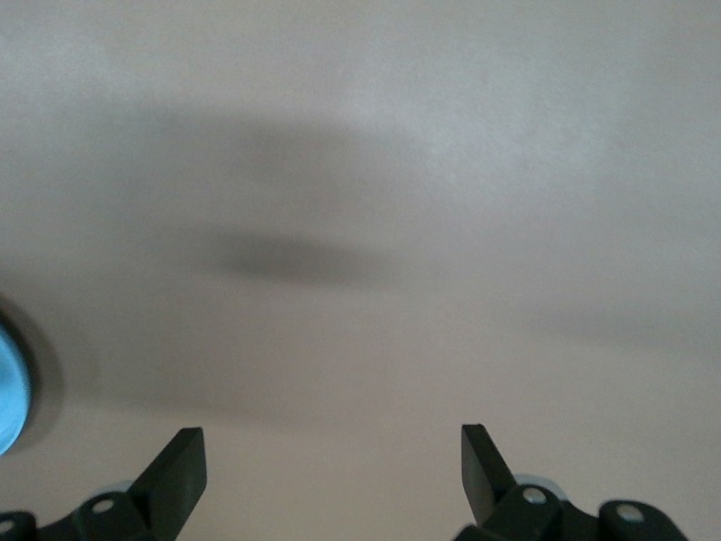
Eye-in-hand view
To be in line with the blue plate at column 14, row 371, the fingertips should slide 31.6 centimeters to the left.
In the gripper's forward direction, the gap from the tips to the blue plate measures 24.0 centimeters.
